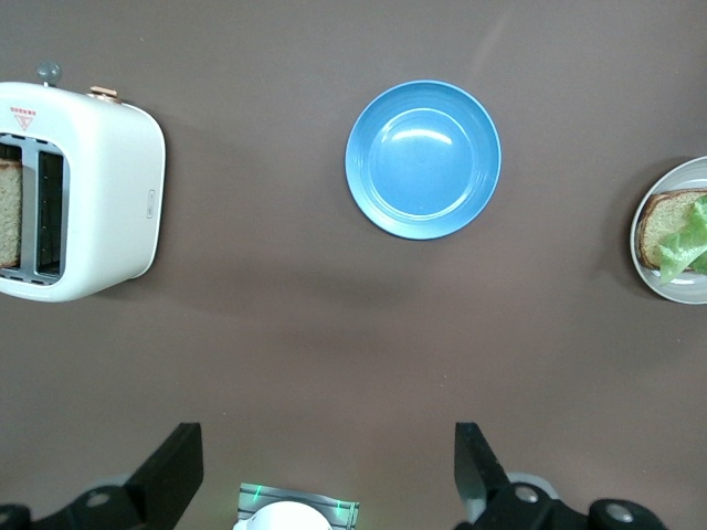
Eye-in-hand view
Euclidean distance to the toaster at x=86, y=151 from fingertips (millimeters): 412
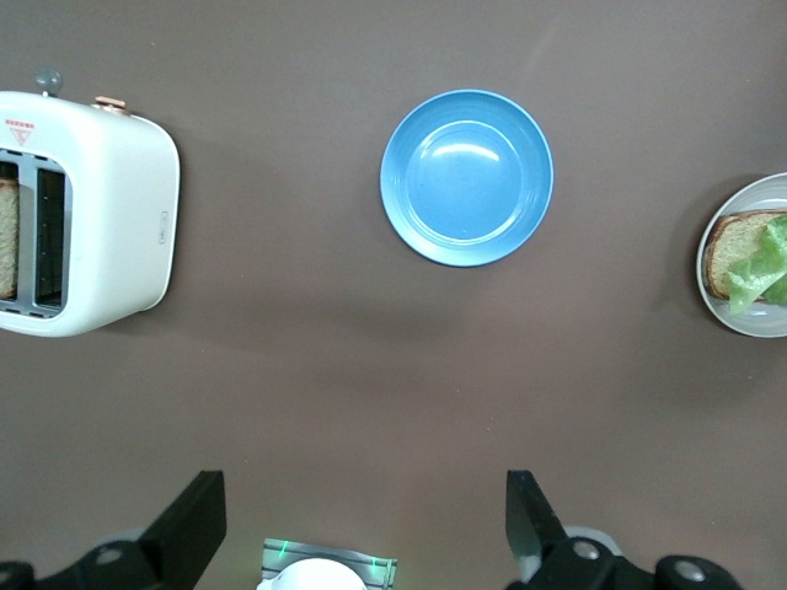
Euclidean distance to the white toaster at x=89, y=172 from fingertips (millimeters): 412
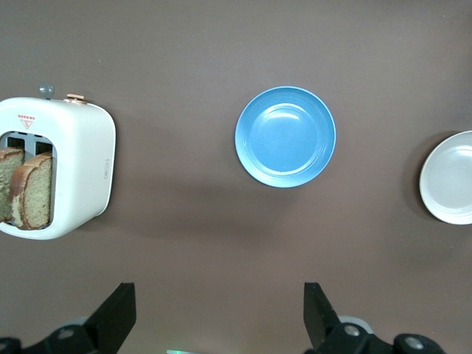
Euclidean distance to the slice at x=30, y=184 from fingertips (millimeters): 368
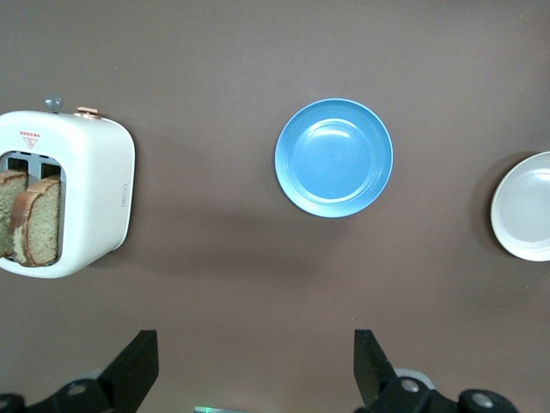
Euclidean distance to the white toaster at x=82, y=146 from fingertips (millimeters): 390
